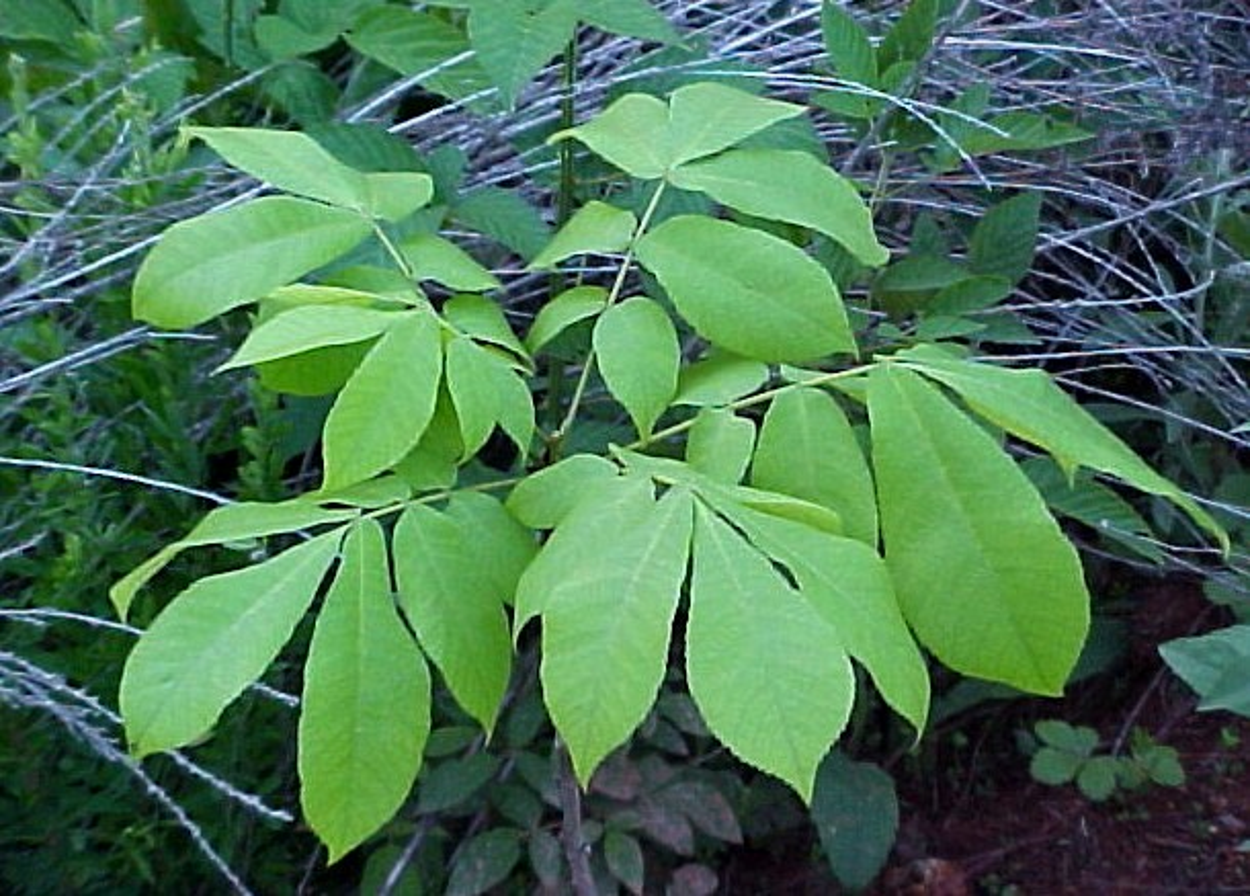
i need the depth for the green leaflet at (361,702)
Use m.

0.954

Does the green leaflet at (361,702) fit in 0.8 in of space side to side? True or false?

False.

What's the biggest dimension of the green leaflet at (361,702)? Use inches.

4.7

